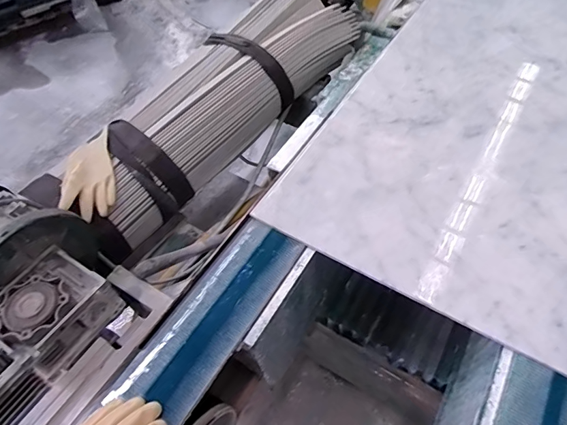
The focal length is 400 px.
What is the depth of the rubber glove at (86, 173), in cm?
85.5
